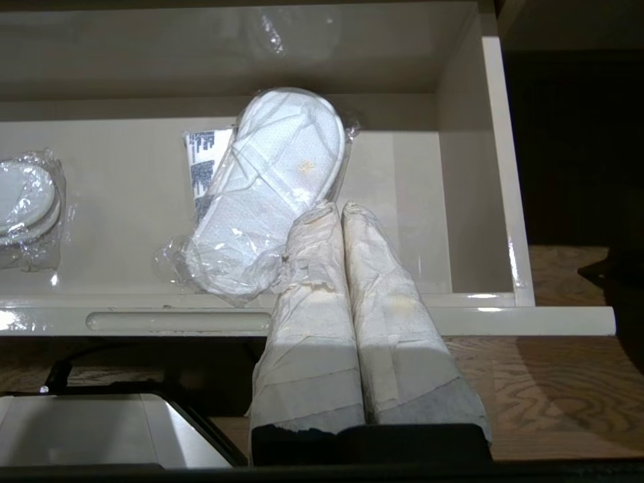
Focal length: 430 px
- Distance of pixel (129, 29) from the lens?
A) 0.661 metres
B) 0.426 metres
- B
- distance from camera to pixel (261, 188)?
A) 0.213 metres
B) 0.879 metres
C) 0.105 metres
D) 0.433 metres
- D
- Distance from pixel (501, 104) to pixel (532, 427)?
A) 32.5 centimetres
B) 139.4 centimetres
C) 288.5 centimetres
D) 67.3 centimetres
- D
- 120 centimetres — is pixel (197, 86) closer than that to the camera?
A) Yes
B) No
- A
